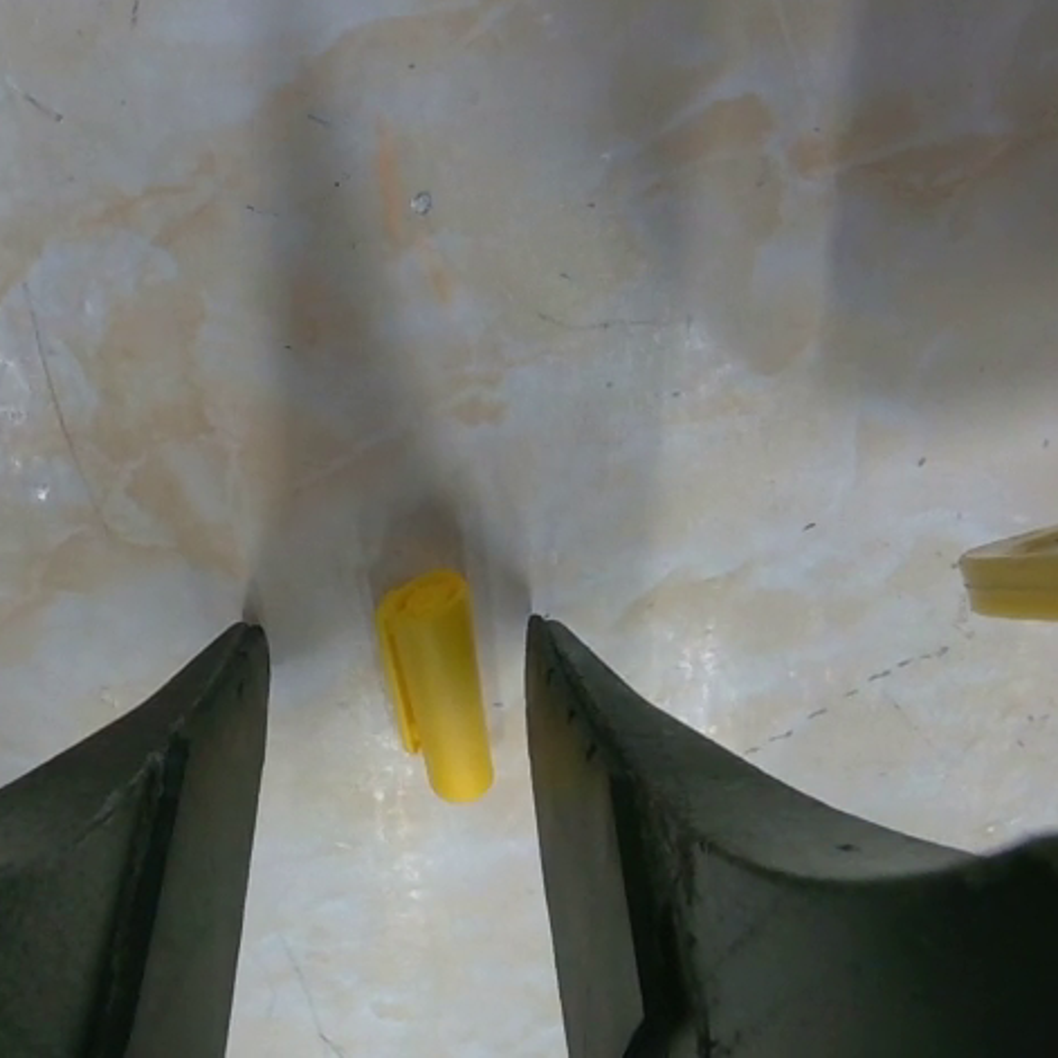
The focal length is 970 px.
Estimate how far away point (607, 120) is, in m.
0.116
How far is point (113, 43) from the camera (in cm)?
10.8
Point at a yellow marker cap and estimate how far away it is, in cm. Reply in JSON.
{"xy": [432, 681], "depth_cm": 14.9}
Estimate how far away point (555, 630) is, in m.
0.137
